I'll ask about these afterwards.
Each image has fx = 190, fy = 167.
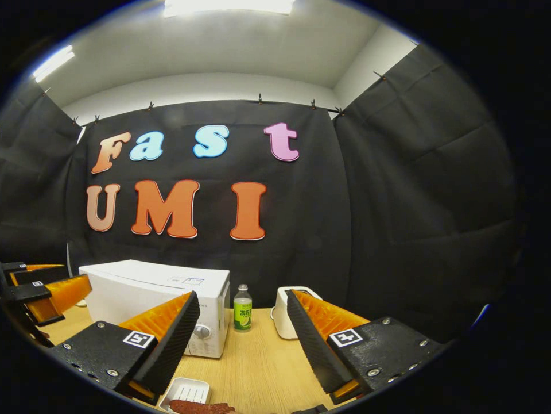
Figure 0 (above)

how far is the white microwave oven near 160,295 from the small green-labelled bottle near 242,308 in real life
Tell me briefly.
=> About 0.28 m.
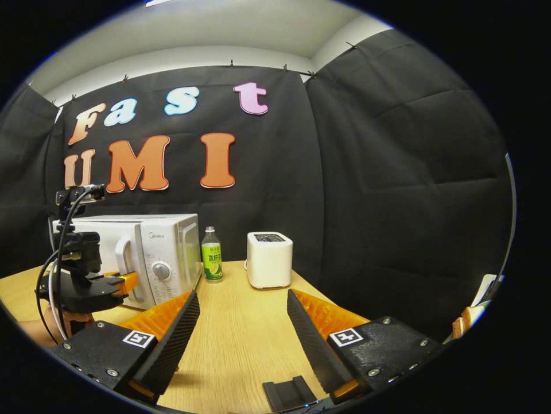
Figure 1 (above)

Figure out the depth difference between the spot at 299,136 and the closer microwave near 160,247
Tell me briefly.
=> Roughly 0.59 m.
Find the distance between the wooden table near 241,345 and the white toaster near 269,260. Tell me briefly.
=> That's roughly 0.27 m.
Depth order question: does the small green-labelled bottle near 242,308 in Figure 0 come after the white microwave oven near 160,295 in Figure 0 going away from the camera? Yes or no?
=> Yes.
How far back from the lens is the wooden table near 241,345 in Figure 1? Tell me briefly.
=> Depth: 0.24 m.
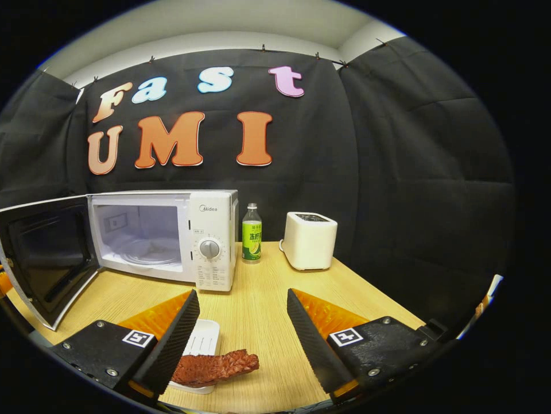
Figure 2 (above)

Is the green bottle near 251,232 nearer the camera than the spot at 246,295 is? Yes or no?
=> No.
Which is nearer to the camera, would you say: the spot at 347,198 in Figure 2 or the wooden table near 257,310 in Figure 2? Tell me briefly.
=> The wooden table near 257,310 in Figure 2 is nearer.
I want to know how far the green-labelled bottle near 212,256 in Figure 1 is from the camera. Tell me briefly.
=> Roughly 0.52 m.
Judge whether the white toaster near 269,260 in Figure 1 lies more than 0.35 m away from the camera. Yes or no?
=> Yes.
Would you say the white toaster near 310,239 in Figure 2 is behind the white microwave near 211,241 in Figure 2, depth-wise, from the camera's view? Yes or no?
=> Yes.
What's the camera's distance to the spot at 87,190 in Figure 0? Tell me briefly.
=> Somewhere near 0.63 m.
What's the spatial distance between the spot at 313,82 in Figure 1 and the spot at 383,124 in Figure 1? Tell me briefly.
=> Around 0.62 m.
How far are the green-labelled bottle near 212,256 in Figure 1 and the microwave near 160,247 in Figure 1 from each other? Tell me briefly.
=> It's about 0.23 m.
